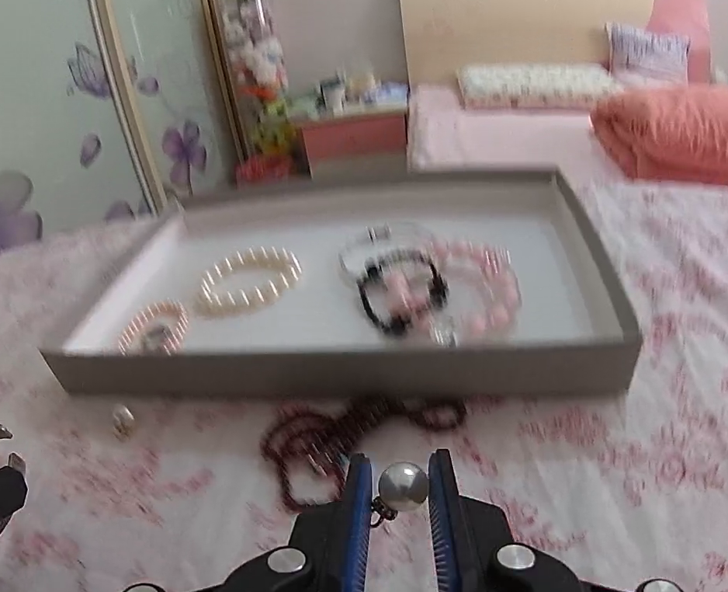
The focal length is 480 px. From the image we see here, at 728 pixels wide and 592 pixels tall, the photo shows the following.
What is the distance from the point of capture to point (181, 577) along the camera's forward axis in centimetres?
15.6

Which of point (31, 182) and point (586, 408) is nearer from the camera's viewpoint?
point (586, 408)

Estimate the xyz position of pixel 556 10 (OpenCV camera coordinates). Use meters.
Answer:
(0.820, -1.306, 1.744)

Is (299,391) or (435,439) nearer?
(435,439)

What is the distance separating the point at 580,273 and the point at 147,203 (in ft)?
5.342

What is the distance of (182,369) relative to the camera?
0.223 meters

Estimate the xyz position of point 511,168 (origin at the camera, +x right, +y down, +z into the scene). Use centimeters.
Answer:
(11.1, -10.0, 34.9)

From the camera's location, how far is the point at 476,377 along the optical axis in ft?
0.651

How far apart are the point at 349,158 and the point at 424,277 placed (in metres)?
1.810

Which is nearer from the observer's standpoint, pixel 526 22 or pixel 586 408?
pixel 586 408

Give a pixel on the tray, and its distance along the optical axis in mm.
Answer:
(339, 370), 207 mm

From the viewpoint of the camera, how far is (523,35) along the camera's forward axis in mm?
1832

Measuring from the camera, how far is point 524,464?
0.178 m

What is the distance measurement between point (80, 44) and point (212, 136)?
912 millimetres

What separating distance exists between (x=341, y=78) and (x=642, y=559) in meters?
2.266

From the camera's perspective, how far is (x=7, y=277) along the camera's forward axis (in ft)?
1.487

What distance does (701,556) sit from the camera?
0.124m

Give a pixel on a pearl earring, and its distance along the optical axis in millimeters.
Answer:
[401, 489], 113 millimeters

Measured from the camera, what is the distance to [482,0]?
70.07 inches
